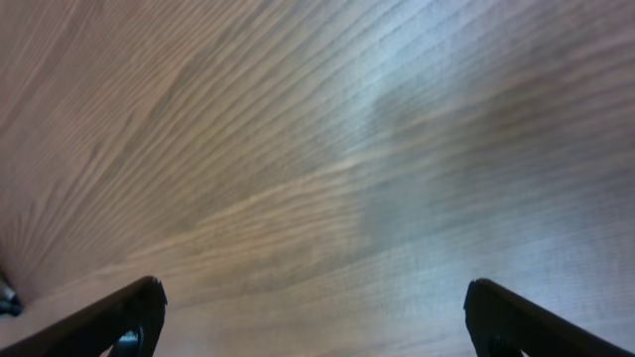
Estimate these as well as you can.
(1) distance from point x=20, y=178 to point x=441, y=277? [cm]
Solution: 51.3
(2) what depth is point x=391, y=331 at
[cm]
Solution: 26.7
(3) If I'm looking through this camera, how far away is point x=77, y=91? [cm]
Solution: 31.6
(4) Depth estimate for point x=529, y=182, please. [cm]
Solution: 19.0
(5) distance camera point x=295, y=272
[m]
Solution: 0.285
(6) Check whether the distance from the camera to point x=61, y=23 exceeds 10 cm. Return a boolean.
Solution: True
